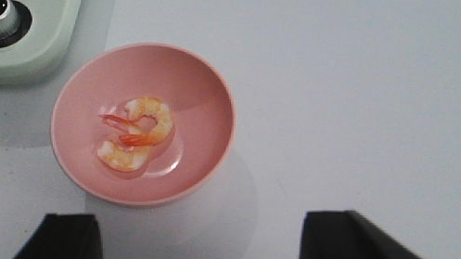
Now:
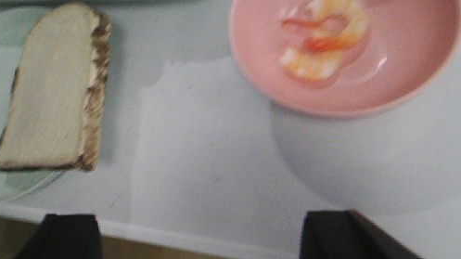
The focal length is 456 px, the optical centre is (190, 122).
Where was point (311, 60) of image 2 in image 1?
[124, 153]
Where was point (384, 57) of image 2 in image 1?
[182, 153]
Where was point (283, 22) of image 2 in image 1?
[103, 118]
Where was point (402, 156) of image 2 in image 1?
[195, 239]
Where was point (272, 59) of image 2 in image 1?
[90, 150]
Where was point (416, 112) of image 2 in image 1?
[207, 201]
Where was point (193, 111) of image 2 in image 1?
[11, 196]
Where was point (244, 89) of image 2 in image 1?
[65, 176]
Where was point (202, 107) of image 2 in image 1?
[21, 192]
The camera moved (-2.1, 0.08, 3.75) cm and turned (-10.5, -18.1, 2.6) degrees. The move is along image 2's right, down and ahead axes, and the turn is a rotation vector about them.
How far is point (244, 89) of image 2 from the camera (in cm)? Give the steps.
Same point in image 1: (65, 176)
Lens distortion: small
Corrected for the turn = (65, 176) rotated by (10.5, 18.1, -2.6) degrees = (213, 93)
Parallax in x = 213 - 244 = -31 px
Pixels from centre = 213 - 190 = 23 px
Depth = (focal length · move right - pixels from centre · move ahead) / parallax = (456 · (-2.1) - 23 · 3.75) / (-31) = (-957.6 - 86.25) / (-31) = -1043.85 / (-31) = 33.7 cm
